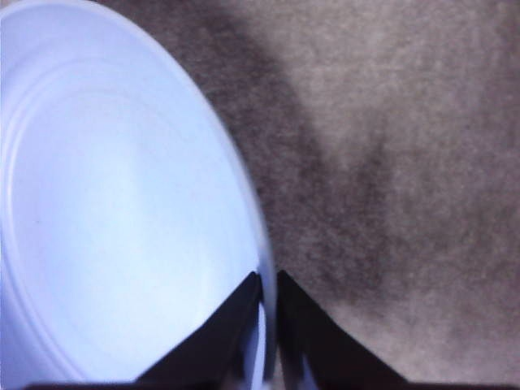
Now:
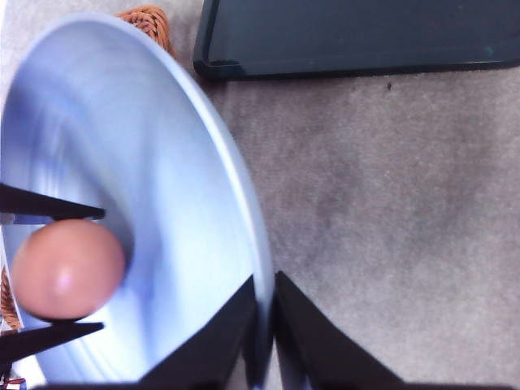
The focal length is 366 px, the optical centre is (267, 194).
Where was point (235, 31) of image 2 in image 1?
out of view
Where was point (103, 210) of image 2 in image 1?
out of view
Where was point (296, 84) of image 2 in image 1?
out of view
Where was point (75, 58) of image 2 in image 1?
out of view
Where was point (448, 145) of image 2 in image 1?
[295, 71]
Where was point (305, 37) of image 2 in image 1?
out of view
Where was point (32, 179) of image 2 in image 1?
out of view
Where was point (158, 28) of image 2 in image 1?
out of view
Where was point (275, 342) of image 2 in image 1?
on the gripper
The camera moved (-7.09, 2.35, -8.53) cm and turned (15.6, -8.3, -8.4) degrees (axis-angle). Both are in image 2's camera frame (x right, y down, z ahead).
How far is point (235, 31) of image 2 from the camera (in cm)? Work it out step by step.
In image 1: out of view, so can't triangulate
Estimated depth ≈ 31.0 cm
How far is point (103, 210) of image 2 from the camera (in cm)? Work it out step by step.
In image 1: out of view, so can't triangulate
Estimated depth ≈ 19.2 cm
